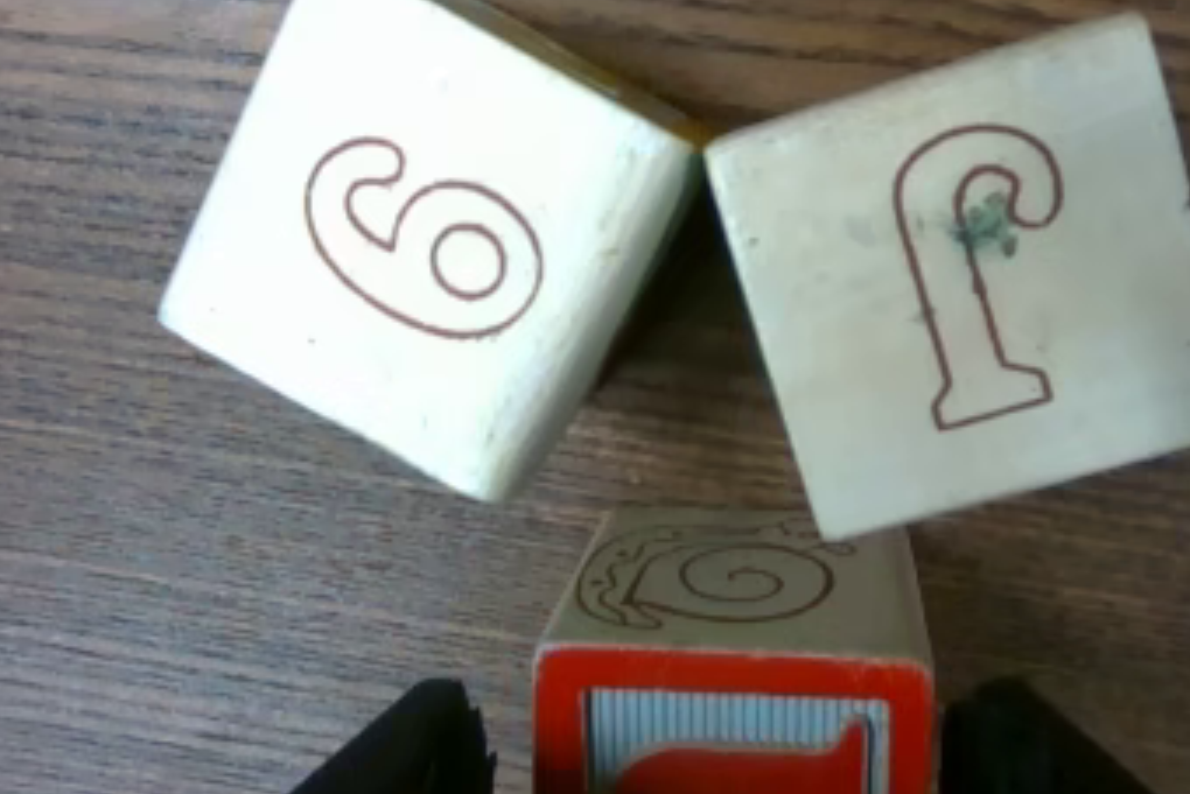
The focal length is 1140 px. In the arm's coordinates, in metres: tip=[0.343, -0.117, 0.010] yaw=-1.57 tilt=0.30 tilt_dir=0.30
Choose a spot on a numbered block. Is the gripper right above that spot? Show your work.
Numbered block: at (453, 180)
Spot straight below the gripper: (719, 739)
Offset right in the picture ≈ -0.018 m
Offset up in the picture ≈ 0.047 m
Picture right, in the arm's axes = (cos(yaw), sin(yaw)) = (cos(-1.57), sin(-1.57)) = (0.001, -1.000)
Picture up, in the arm's axes = (-sin(yaw), cos(yaw)) = (1.000, 0.001)
Move = offset right × picture right + offset up × picture up = -0.018 × (0.001, -1.000) + 0.047 × (1.000, 0.001) = (0.047, 0.018) m
Target = tip + move = (0.343, -0.117) + (0.047, 0.018) = (0.390, -0.099) m
Length of the move = √(0.047² + 0.018²) = 0.050 m
Lined up (within 0.02 m)? 0.050 ≥ 0.02, so no
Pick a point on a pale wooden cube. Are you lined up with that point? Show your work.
Pale wooden cube: at (957, 211)
Spot straight below the gripper: (719, 739)
Offset right in the picture ≈ 0.017 m
Offset up in the picture ≈ 0.045 m
Picture right, in the arm's axes = (cos(yaw), sin(yaw)) = (cos(-1.57), sin(-1.57)) = (0.001, -1.000)
Picture up, in the arm's axes = (-sin(yaw), cos(yaw)) = (1.000, 0.001)
Move = offset right × picture right + offset up × picture up = 0.017 × (0.001, -1.000) + 0.045 × (1.000, 0.001) = (0.045, -0.017) m
Target = tip + move = (0.343, -0.117) + (0.045, -0.017) = (0.388, -0.134) m
Length of the move = √(0.045² + (-0.017)²) = 0.048 m
Lined up (within 0.02 m)? 0.048 ≥ 0.02, so no
